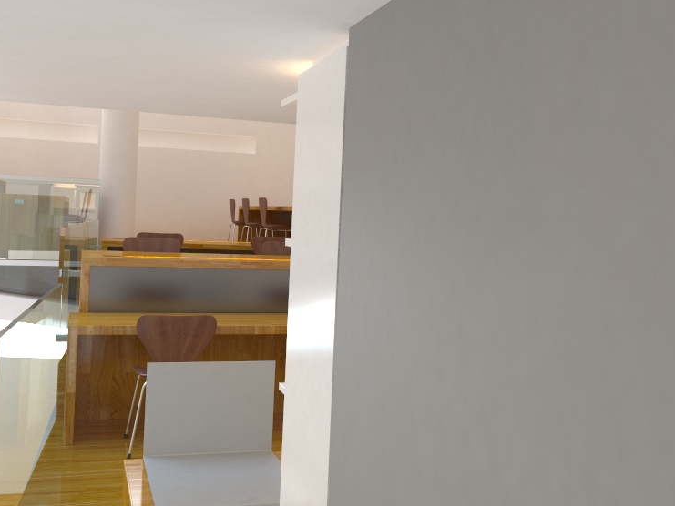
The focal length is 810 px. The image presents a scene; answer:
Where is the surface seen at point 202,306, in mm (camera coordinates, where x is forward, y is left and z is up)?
(4826, 800, -315)

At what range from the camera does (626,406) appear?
2.24ft

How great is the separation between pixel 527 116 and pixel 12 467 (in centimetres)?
281

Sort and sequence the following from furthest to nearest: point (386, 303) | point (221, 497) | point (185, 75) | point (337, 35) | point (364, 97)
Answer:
point (221, 497), point (185, 75), point (337, 35), point (364, 97), point (386, 303)

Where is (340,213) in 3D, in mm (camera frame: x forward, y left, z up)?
(1465, -5, 72)

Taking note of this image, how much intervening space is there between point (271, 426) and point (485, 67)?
2268 millimetres

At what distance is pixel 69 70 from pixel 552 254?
5.20 feet

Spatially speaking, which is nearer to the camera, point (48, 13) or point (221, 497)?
point (48, 13)

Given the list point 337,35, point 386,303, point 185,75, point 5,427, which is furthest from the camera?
point 5,427

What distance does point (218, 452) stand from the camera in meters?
2.94

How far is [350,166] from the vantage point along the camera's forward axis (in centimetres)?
140

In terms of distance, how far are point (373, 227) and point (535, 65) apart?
1.64ft

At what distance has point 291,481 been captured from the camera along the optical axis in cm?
173

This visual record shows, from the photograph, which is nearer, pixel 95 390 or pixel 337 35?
pixel 337 35

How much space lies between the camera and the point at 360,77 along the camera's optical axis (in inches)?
53.7

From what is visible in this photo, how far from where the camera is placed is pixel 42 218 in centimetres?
744

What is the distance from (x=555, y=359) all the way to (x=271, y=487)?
1.97m

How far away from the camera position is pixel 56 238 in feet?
24.6

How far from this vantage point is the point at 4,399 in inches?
111

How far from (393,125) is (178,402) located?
1.93 meters

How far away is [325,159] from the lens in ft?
5.11

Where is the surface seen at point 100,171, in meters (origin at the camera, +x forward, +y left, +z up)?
(9.43, 2.77, 0.95)

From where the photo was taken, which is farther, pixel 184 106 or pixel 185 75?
pixel 184 106
